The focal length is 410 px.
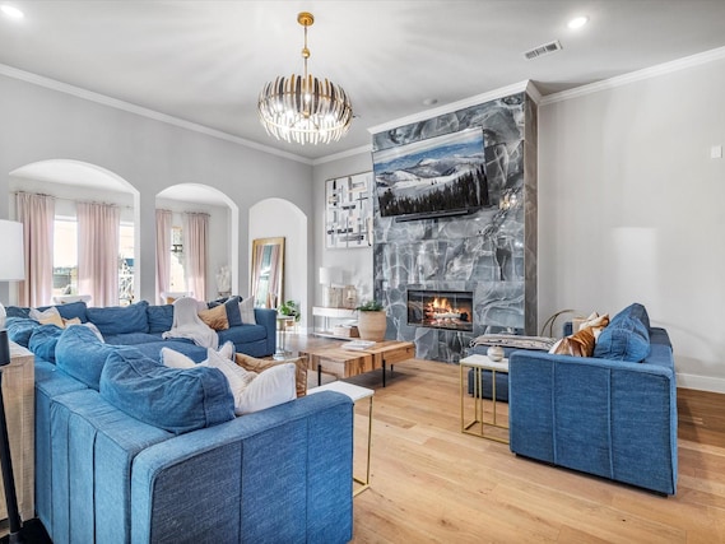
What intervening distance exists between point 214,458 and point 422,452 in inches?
72.0

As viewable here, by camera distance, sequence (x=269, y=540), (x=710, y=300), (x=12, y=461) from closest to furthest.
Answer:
(x=269, y=540) < (x=12, y=461) < (x=710, y=300)

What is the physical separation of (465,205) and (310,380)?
285 centimetres

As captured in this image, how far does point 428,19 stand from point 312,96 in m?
1.22

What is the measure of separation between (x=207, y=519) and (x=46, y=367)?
1.55 m

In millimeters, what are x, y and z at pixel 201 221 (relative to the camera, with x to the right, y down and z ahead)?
(-4019, -1278, 10244)

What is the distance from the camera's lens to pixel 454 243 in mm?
5377

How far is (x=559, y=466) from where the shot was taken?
2.54 m

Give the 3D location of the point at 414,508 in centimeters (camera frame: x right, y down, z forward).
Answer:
(27, 124, 212)

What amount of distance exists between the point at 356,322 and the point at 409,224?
6.47 feet

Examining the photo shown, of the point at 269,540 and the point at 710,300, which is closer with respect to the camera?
the point at 269,540

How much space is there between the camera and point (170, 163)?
557 centimetres

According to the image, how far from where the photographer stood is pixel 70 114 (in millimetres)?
4668

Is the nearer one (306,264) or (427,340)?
(427,340)

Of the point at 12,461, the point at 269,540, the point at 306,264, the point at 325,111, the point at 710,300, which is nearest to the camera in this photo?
the point at 269,540

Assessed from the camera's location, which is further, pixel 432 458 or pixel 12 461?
pixel 432 458

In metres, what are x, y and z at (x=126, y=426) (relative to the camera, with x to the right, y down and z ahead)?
(-0.80, 0.53, 1.40)

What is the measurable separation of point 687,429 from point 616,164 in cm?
284

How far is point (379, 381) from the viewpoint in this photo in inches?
178

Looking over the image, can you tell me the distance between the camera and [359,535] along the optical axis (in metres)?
1.91

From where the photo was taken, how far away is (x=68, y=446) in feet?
5.20

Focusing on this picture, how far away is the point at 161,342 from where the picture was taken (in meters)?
4.43

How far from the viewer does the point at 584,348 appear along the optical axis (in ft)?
8.46
